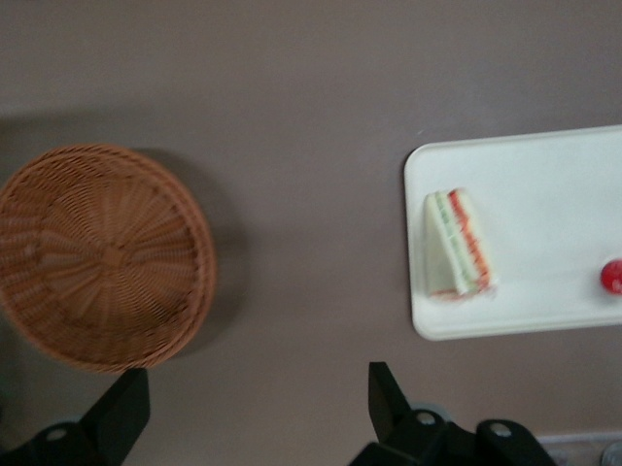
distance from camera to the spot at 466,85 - 48.5 cm.
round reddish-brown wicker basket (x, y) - 102,257
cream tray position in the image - 544,170
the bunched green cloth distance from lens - Not found.
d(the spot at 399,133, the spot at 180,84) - 29.5 cm.
